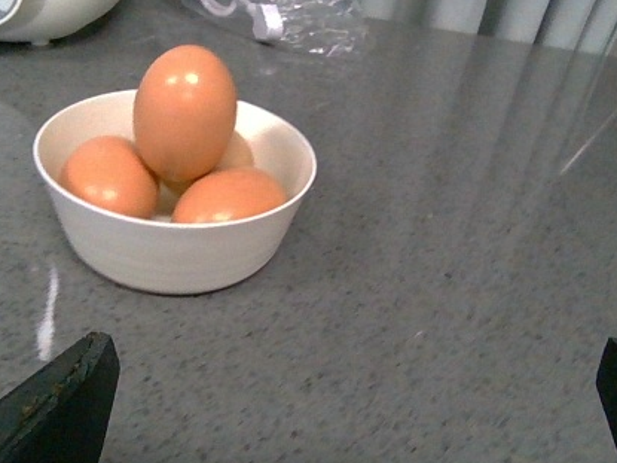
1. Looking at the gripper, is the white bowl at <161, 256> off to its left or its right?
Left!
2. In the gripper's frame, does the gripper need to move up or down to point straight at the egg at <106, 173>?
In gripper coordinates, pointing straight at the egg at <106, 173> requires the gripper to move down.
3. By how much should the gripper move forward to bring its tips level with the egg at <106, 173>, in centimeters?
14.4cm or so.
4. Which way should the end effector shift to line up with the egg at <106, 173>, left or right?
left
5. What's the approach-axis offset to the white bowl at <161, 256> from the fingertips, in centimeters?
About 11.0cm, forward only.
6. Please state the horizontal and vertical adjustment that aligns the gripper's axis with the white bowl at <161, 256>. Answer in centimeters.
The gripper should go 6.1cm to the left and 5.4cm down.
